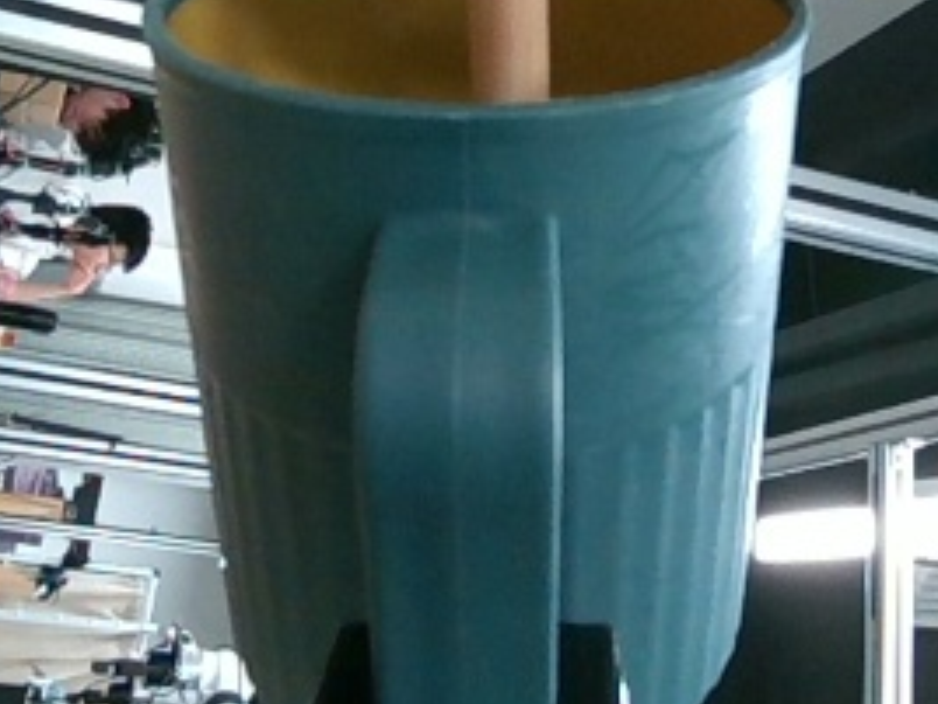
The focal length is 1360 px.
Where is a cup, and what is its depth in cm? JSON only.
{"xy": [484, 320], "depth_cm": 12.0}
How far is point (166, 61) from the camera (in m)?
0.14
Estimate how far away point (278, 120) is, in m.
0.13
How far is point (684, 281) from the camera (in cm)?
14.0
